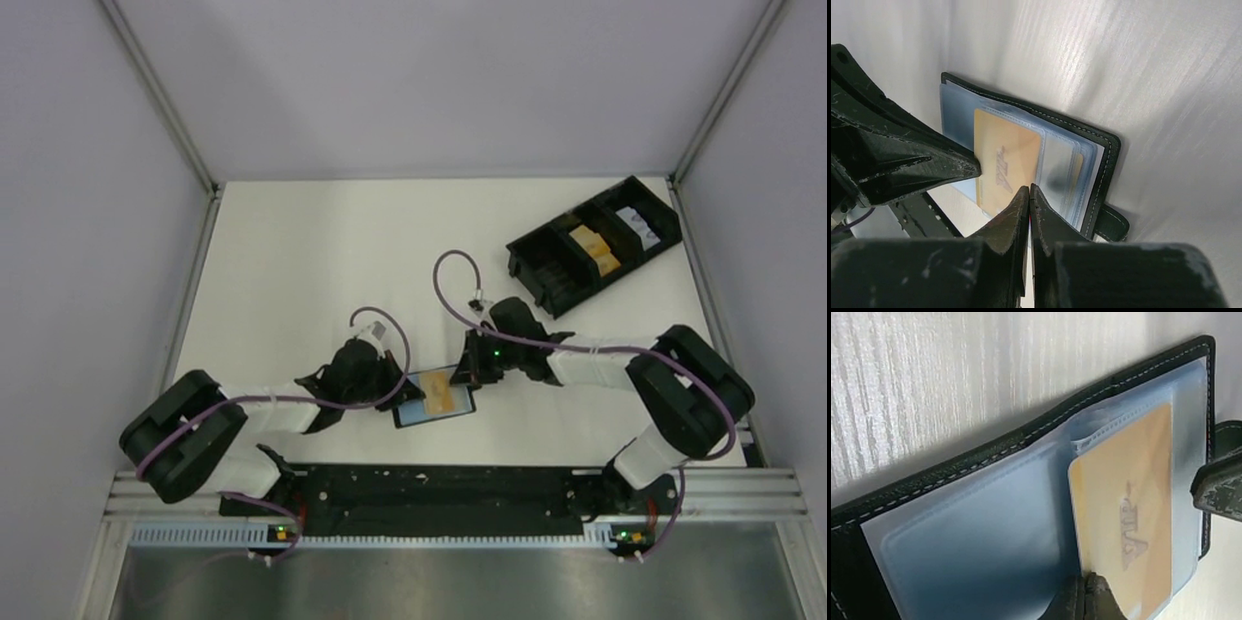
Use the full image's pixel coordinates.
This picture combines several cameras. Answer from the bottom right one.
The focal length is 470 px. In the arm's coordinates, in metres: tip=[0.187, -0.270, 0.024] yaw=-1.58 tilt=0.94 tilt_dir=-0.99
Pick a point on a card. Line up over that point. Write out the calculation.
Card: pixel (1125, 521)
Going straight down, the gripper lands at: (1053, 572)
Gap right in the image ≈ 0.022 m
Gap up in the image ≈ 0.015 m
Image right, in the arm's axes = (cos(yaw), sin(yaw)) = (cos(-1.58), sin(-1.58)) = (-0.009, -1.000)
Image up, in the arm's axes = (-sin(yaw), cos(yaw)) = (1.000, -0.009)
Move = gap right × image right + gap up × image up = 0.022 × (-0.009, -1.000) + 0.015 × (1.000, -0.009) = (0.015, -0.022) m
Goal = tip + move = (0.187, -0.270) + (0.015, -0.022) = (0.202, -0.292) m
Distance to move = √(0.015² + (-0.022)²) = 0.027 m
Lined up already (within 0.02 m)? 0.027 ≥ 0.02, so no
